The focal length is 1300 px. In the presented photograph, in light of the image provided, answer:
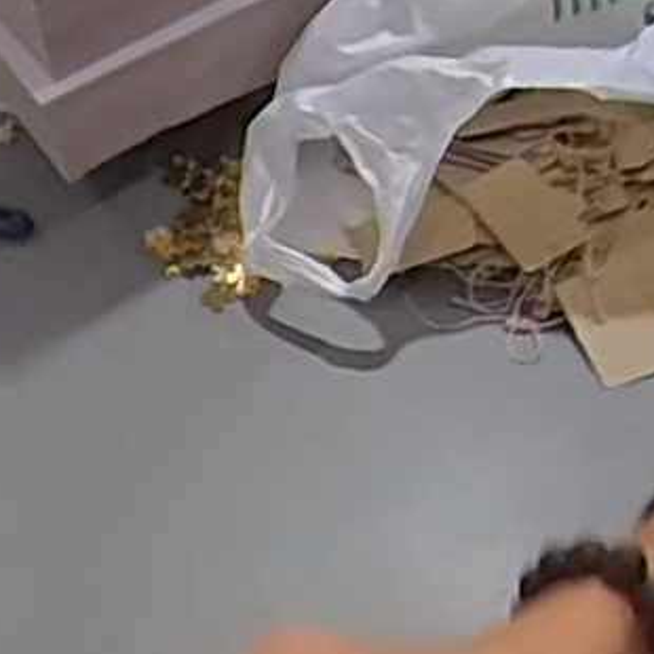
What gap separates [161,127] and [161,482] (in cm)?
21.8

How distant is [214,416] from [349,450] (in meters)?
0.075

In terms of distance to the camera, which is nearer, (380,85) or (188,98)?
(380,85)

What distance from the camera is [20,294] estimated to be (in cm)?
73.8

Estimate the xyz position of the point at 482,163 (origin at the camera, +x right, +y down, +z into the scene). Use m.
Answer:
(0.086, -0.090, 0.736)

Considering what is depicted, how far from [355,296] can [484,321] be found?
74 millimetres

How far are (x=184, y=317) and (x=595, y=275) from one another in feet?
0.723

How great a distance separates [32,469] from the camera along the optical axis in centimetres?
68.1

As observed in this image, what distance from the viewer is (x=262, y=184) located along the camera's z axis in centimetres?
72.7

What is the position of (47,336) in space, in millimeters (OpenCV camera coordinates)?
(-156, 5, 721)

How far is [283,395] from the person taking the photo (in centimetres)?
68.4

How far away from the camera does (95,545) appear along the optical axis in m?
0.662

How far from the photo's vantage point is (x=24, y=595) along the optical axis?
2.128 feet

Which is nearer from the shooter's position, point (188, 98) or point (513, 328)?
point (513, 328)

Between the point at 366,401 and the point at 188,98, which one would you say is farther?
the point at 188,98

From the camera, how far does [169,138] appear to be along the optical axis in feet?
2.552

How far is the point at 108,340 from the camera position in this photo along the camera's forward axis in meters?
0.716

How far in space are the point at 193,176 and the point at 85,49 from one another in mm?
109

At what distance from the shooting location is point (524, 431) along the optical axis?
2.163 feet

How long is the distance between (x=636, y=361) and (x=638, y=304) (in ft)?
0.118

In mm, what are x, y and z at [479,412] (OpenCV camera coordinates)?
(78, 44, 668)
